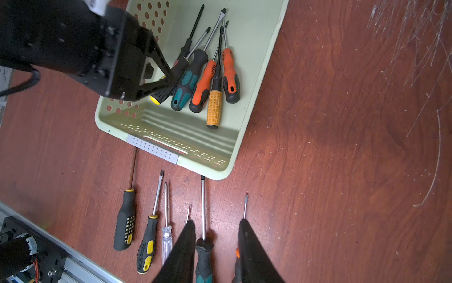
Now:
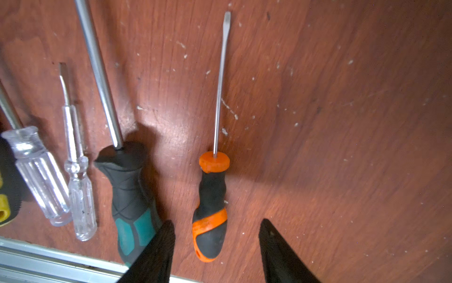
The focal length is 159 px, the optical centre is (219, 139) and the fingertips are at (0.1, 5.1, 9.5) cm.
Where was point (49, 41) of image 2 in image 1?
[187, 197]
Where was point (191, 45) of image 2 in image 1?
[234, 202]
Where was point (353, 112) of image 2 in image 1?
[304, 235]
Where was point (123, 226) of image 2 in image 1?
[201, 280]
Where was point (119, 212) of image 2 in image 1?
[200, 272]
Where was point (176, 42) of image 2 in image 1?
[229, 201]
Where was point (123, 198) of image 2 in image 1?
[203, 265]
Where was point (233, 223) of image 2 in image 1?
out of view
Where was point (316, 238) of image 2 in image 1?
out of view
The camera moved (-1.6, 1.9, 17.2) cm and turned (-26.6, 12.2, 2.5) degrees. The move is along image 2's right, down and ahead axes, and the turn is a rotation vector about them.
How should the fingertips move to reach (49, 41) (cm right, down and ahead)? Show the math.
Match in image 1: (187, 197)
Lens distortion: small
Corrected for the turn = (187, 197) rotated by (26.6, -12.2, -2.5) degrees = (153, 124)
Disparity in x = 153 - 49 = 104 px
Pixels from centre = 153 - 219 = -66 px
Depth = (focal length × move right - pixels from centre × move ahead) / disparity = (159 × (-1.6) - (-66) × 17.2) / 104 = (-254.4 - (-1135.2)) / 104 = 880.8 / 104 = 8.5 cm
Right of the camera ≈ -9.2 cm
Down from the camera ≈ -4.9 cm
Offset = (right, down, depth) - fingertips = (-9.2, -4.9, 8.5) - (0.1, 5.1, 9.5) = (-9.3, -10.0, -1.0) cm
Between the fingers? no
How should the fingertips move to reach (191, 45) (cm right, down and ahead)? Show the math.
Match in image 1: (234, 202)
Lens distortion: small, but non-square pixels can throw off triangulation
Depth by eye ≈ 8.6 cm
Right of the camera ≈ -1.5 cm
Down from the camera ≈ -4.8 cm
Offset = (right, down, depth) - fingertips = (-1.5, -4.8, 8.6) - (0.1, 5.1, 9.5) = (-1.6, -9.9, -0.9) cm
Between the fingers? no
